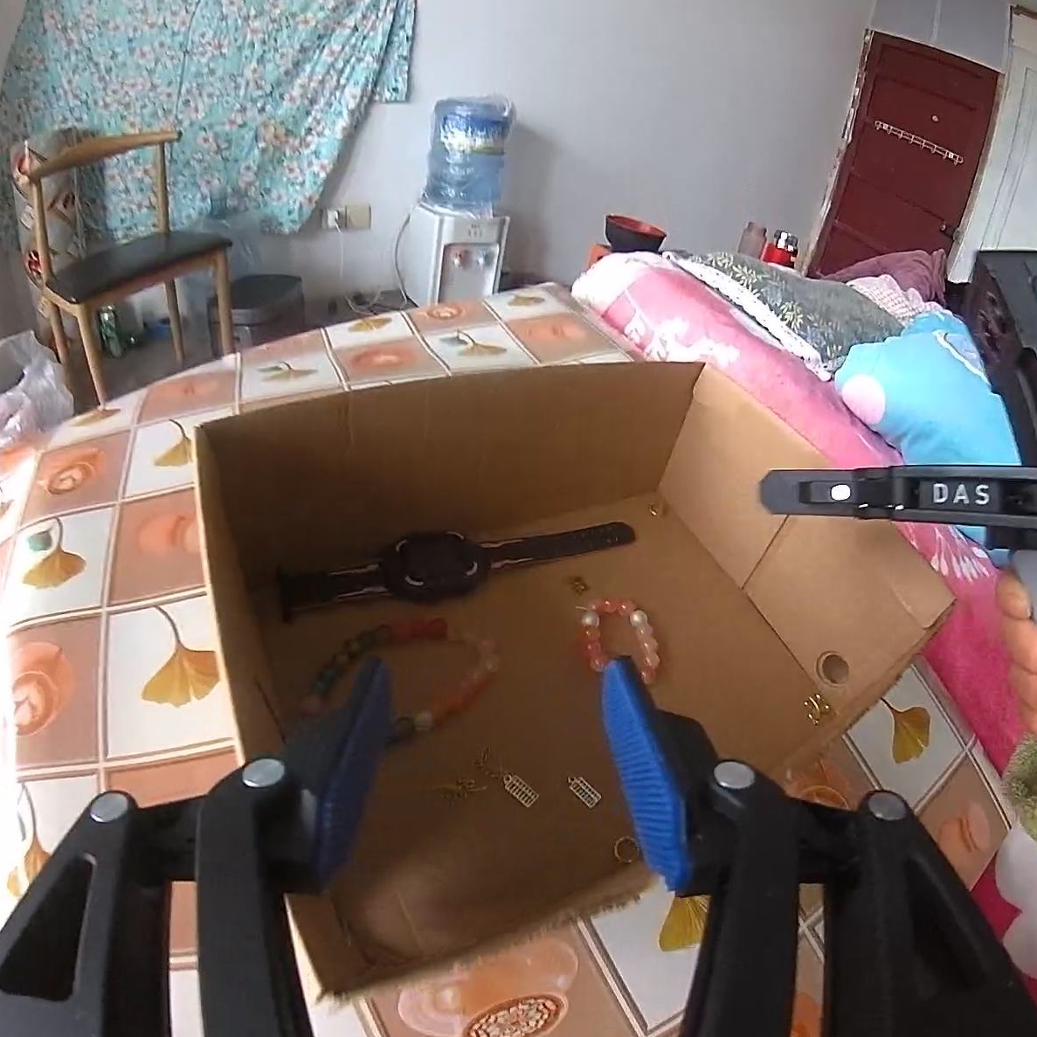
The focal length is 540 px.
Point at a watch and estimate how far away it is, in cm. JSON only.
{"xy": [429, 567], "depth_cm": 26.1}
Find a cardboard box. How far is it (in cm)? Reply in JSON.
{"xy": [774, 615], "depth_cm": 26.7}
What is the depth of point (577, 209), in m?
1.532
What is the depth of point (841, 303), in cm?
58.8
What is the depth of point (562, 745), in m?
0.213
